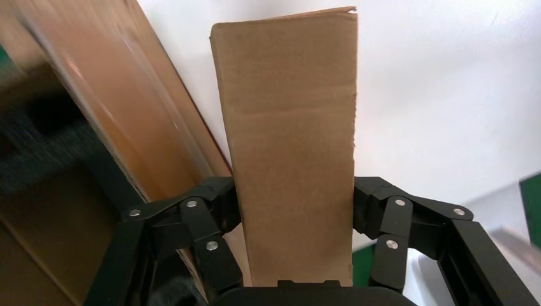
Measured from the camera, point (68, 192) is 0.460 meters away.
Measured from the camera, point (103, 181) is 0.482 meters away.
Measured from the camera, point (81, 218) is 0.466 meters away.
